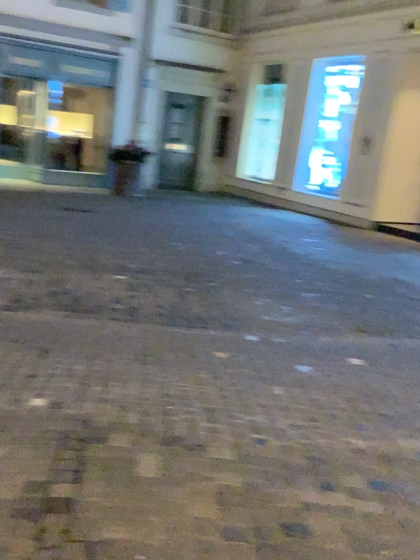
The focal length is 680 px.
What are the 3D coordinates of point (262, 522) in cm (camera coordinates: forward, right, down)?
(239, 19, 86)

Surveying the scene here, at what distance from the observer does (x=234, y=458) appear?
283cm

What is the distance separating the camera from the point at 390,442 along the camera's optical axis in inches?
125

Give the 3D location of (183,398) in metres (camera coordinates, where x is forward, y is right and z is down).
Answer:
(3.41, -0.14, 0.60)

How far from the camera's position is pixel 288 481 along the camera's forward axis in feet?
8.84

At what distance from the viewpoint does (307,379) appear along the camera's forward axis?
3.89 metres

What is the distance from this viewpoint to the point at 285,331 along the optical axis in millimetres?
4873

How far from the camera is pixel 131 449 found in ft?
9.22

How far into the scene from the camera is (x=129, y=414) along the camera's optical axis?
10.3 feet

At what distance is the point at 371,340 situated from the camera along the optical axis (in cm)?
485

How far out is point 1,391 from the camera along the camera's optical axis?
3.22 meters
